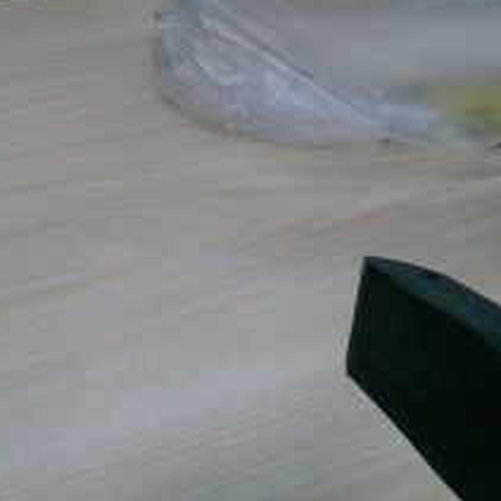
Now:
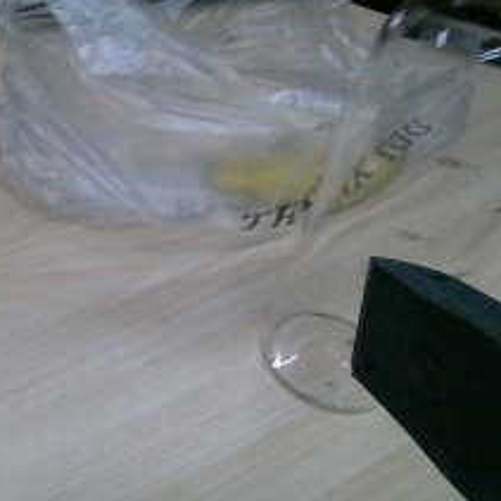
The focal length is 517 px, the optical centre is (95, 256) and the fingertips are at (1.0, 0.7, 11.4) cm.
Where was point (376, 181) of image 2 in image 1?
out of view
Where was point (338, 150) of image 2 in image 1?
out of view
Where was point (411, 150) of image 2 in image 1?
out of view
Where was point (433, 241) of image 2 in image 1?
out of view
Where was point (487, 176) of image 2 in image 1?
out of view
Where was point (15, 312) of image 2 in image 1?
[199, 225]
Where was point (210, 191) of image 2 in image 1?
[441, 109]
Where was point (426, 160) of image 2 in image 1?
out of view
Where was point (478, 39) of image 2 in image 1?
out of view
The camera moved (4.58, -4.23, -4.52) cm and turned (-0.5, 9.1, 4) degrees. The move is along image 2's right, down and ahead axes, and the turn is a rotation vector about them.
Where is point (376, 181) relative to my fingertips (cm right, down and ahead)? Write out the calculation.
Same point in image 1: out of view, so can't triangulate
Estimated depth ≈ 15.4 cm
Right of the camera = (x − centre x) × depth ÷ focal length = (376 − 95) × 15.4 ÷ 517 = 8.4 cm
Down from the camera = (y − centre y) × depth ÷ focal length = (181 − 256) × 15.4 ÷ 517 = -2.2 cm
From the fingertips = (right, down, depth) − fingertips = (8.4, -2.2, 15.4) − (1.0, 0.7, 11.4) = (7.4, -2.9, 4.0) cm
Would closing now pinch that exact spot? no
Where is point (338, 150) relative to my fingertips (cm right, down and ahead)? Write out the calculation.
Same point in image 1: out of view, so can't triangulate
Estimated depth ≈ 16.8 cm
Right of the camera = (x − centre x) × depth ÷ focal length = (338 − 95) × 16.8 ÷ 517 = 7.9 cm
Down from the camera = (y − centre y) × depth ÷ focal length = (150 − 256) × 16.8 ÷ 517 = -3.4 cm
From the fingertips = (right, down, depth) − fingertips = (7.9, -3.4, 16.8) − (1.0, 0.7, 11.4) = (6.9, -4.1, 5.4) cm
Would closing now pinch that exact spot? no
